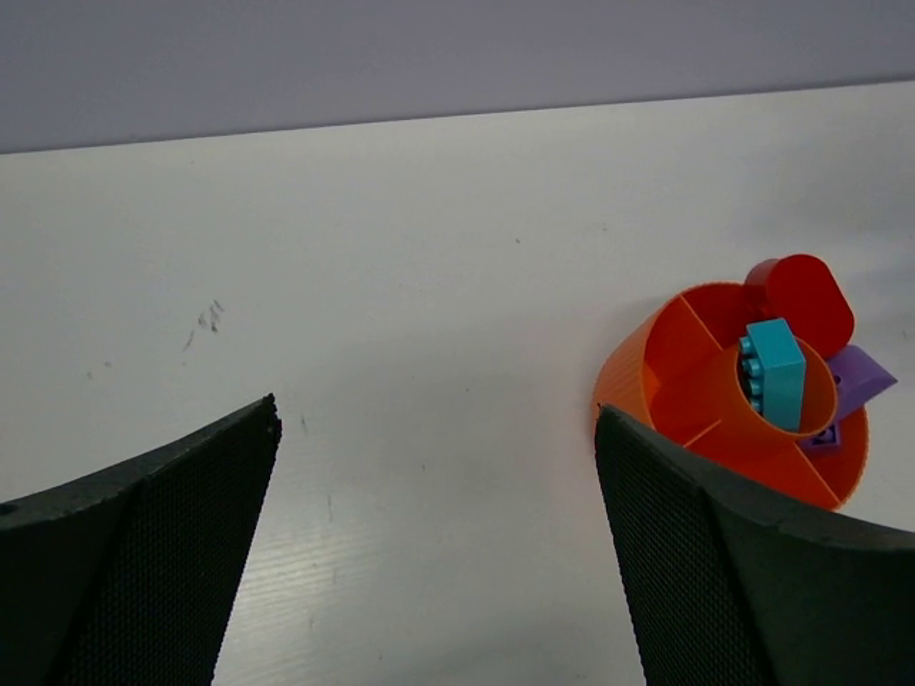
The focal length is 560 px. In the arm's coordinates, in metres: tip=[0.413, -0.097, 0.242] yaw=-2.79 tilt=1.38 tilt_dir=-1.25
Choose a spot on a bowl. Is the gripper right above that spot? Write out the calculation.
Bowl: pixel (631, 379)
Where the gripper would land: (396, 546)
Gap right in the image ≈ 0.126 m
Gap up in the image ≈ 0.083 m
Image right, in the arm's axes = (cos(yaw), sin(yaw)) = (cos(-2.79), sin(-2.79)) = (-0.939, -0.344)
Image up, in the arm's axes = (-sin(yaw), cos(yaw)) = (0.344, -0.939)
Move = gap right * image right + gap up * image up = 0.126 * (-0.939, -0.344) + 0.083 * (0.344, -0.939) = (-0.090, -0.121) m
New position = tip + move = (0.413, -0.097) + (-0.090, -0.121) = (0.323, -0.218) m
Distance to move = sqrt((-0.090)^2 + (-0.121)^2) = 0.151 m
Lined up (within 0.02 m)? 0.151 >= 0.02, so no
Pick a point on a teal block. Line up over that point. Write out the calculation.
Teal block: pixel (777, 372)
Where the gripper would land: (396, 546)
Gap right in the image ≈ 0.179 m
Gap up in the image ≈ 0.066 m
Image right, in the arm's axes = (cos(yaw), sin(yaw)) = (cos(-2.79), sin(-2.79)) = (-0.939, -0.344)
Image up, in the arm's axes = (-sin(yaw), cos(yaw)) = (0.344, -0.939)
Move = gap right * image right + gap up * image up = 0.179 * (-0.939, -0.344) + 0.066 * (0.344, -0.939) = (-0.145, -0.124) m
New position = tip + move = (0.413, -0.097) + (-0.145, -0.124) = (0.268, -0.221) m
Distance to move = sqrt((-0.145)^2 + (-0.124)^2) = 0.191 m
Lined up to begin with (within 0.02 m)? 0.191 >= 0.02, so no
